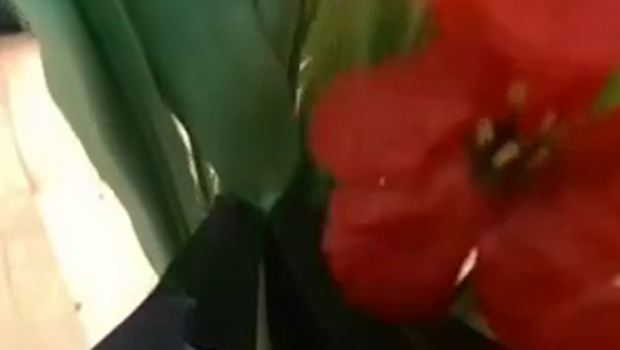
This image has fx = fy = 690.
the point at (178, 273) depth	8 cm
nearer of the point at (47, 283) and the point at (186, 47)	The point at (186, 47)
measured depth of the point at (418, 228)	7 cm
d_depth(the point at (150, 20), the point at (443, 247))	2 cm
